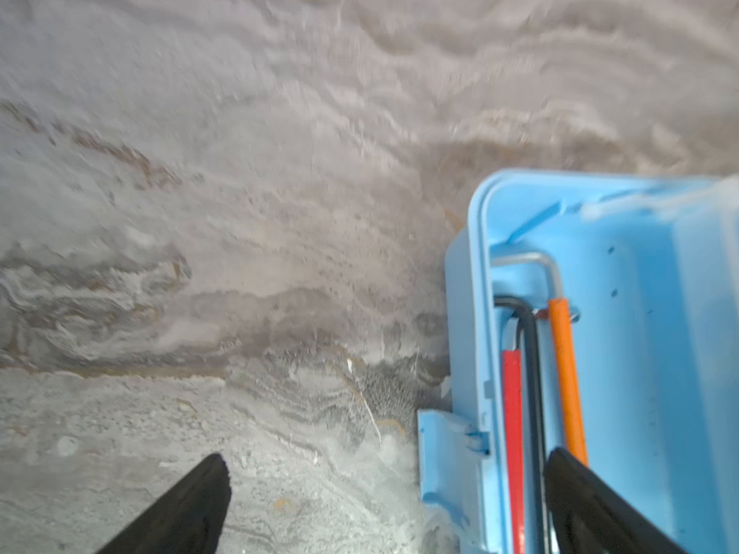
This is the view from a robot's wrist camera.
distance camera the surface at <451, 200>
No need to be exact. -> Estimated at 0.23 metres.
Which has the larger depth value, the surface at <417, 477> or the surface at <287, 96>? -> The surface at <287, 96>, it's more distant.
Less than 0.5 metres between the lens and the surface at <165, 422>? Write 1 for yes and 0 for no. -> 1
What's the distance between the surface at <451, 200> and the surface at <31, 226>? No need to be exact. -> Estimated: 0.26 metres.
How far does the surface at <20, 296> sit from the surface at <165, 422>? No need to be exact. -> approx 0.11 metres
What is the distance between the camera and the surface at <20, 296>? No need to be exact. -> 0.20 metres.
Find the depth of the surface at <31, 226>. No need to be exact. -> The depth is 0.21 metres.
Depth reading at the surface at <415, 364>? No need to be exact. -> Roughly 0.20 metres from the viewpoint.
